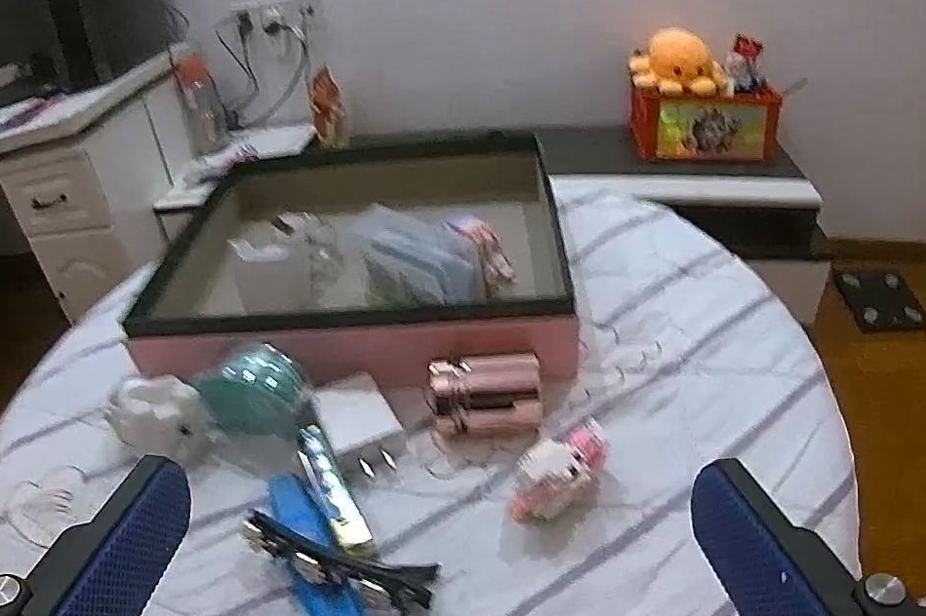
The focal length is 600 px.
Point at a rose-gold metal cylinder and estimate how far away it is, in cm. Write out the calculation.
Position in the image: (477, 393)
Edge pixels: (429, 400), (539, 390)
Size in pixels = √((539 − 429)² + (400 − 390)²) = 110 px
Real size ≈ 5.6 cm
Depth = focal length × real size ÷ size in pixels = 600 × 5.6 ÷ 110 = 30.5 cm
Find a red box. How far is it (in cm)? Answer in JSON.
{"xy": [704, 129], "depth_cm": 116.5}
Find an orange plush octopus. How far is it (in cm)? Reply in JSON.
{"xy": [678, 63], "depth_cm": 110.4}
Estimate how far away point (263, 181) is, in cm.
52.7
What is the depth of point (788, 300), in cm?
119.1
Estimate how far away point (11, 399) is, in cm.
141.4
